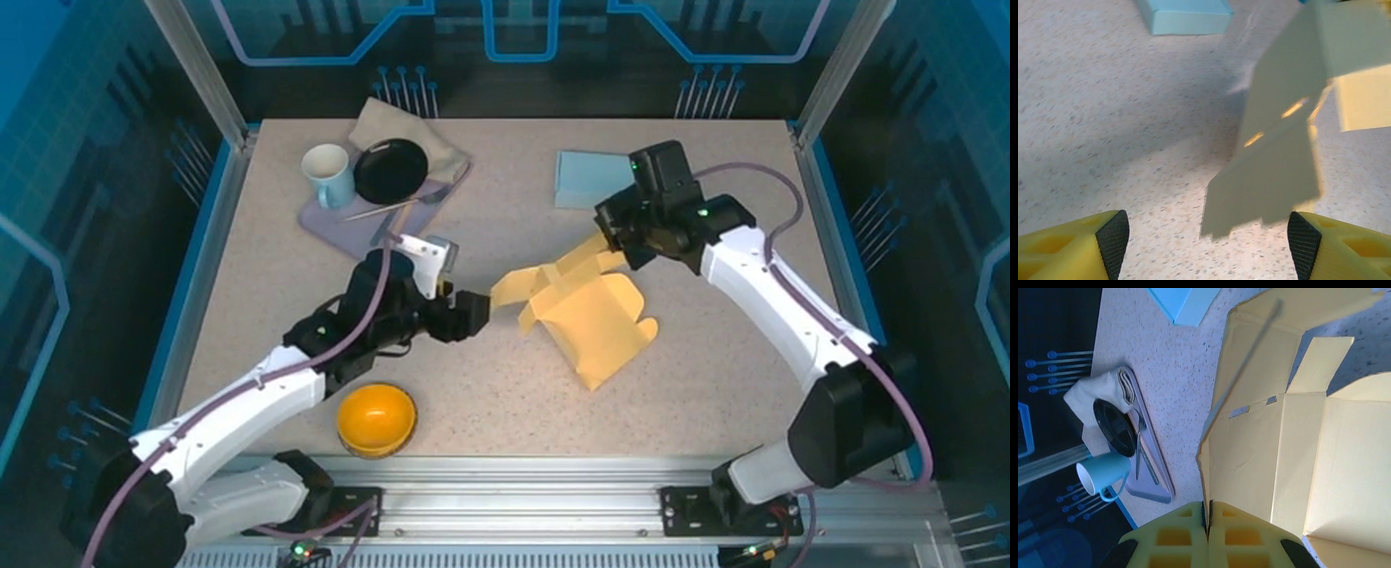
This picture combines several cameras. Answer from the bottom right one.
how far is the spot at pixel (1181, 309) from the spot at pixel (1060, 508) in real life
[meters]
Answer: 0.722 m
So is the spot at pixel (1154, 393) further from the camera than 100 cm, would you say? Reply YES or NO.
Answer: NO
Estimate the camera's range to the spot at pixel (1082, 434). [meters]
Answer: 0.760 m
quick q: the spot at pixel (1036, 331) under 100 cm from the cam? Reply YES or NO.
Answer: YES
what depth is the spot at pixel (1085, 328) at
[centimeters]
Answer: 47.0 cm
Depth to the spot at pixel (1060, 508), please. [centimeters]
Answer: 70.5 cm
